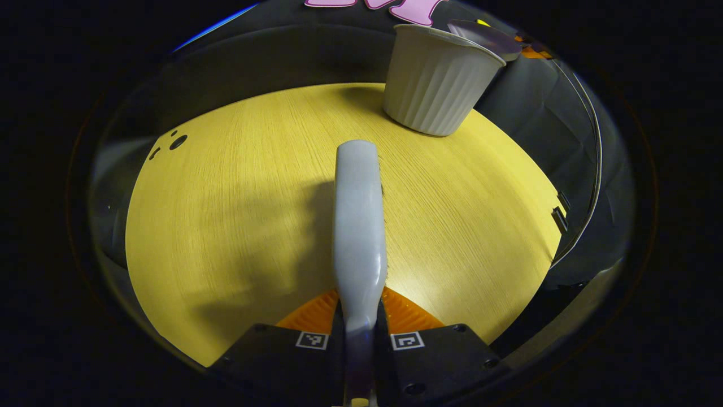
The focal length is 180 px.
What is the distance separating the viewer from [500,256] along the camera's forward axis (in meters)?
0.169

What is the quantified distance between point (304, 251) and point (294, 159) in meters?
0.121

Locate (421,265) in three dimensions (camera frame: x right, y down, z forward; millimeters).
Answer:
(58, 64, 156)

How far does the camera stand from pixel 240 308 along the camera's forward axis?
0.112 metres

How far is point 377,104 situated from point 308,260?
1.025 ft

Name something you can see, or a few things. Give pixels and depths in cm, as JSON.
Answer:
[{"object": "yellow desk", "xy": [225, 226], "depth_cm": 14.6}]

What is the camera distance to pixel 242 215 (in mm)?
155

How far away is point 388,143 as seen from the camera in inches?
9.07

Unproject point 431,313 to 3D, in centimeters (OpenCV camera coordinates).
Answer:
(6.8, 11.5, 13.2)

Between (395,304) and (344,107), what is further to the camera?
(344,107)

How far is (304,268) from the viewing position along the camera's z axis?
141 mm

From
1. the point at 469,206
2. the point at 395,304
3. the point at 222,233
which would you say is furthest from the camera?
the point at 469,206

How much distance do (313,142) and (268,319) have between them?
22.8 centimetres

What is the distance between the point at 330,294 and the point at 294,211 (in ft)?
0.310

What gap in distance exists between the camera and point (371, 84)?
1.118ft

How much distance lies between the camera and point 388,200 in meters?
0.185

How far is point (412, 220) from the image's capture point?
7.01 inches

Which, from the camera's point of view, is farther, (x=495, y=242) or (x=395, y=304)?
(x=495, y=242)
